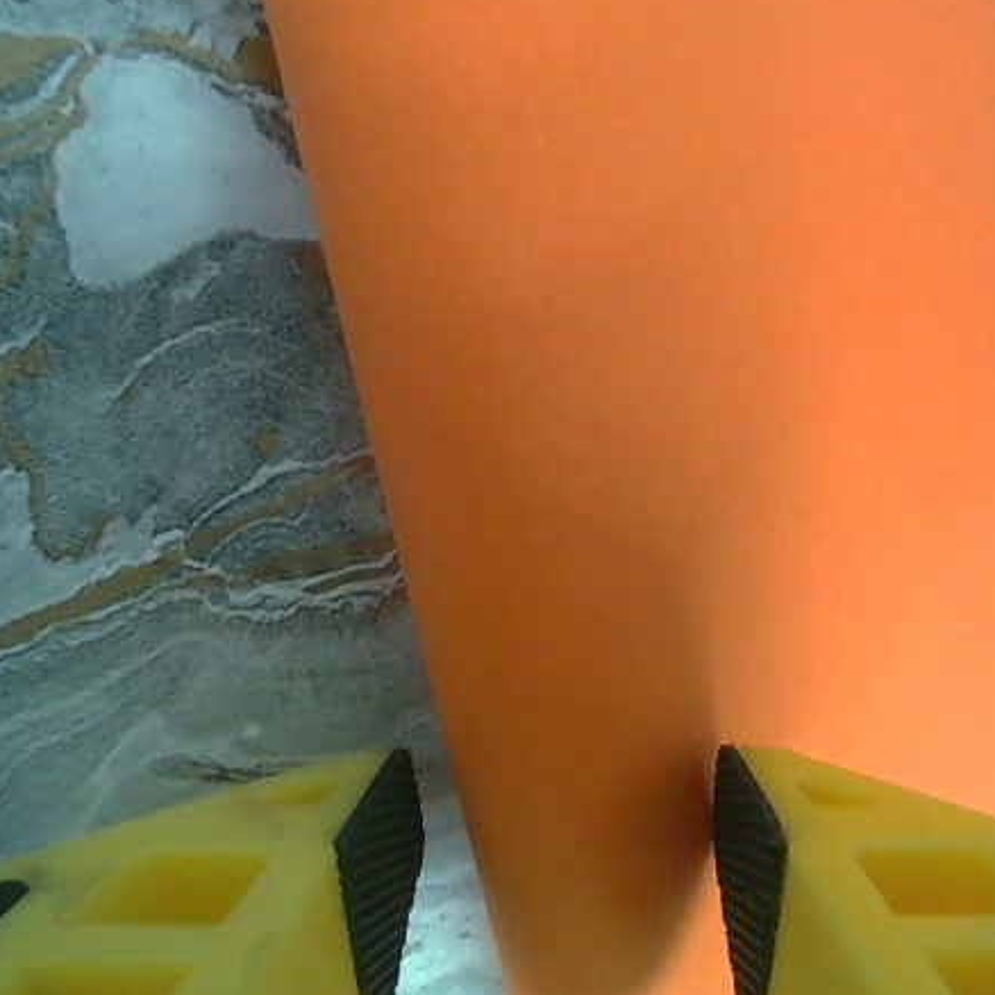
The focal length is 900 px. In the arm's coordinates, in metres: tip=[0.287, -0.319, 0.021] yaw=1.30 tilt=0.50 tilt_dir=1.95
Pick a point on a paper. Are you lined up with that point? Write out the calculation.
Paper: at (675, 369)
Going straight down, the gripper lands at: (562, 795)
Offset right in the picture ~ 0.011 m
Offset up in the picture ~ 0.045 m
Picture right, in the arm's axes = (cos(yaw), sin(yaw)) = (cos(1.30), sin(1.30)) = (0.267, 0.964)
Picture up, in the arm's axes = (-sin(yaw), cos(yaw)) = (-0.964, 0.267)
Move = offset right * picture right + offset up * picture up = 0.011 * (0.267, 0.964) + 0.045 * (-0.964, 0.267) = (-0.040, 0.023) m
New position = tip + move = (0.287, -0.319) + (-0.040, 0.023) = (0.247, -0.296) m
Distance to move = sqrt((-0.040)**2 + 0.023**2) = 0.046 m
Lined up (within 0.02 m)? 0.046 >= 0.02, so no
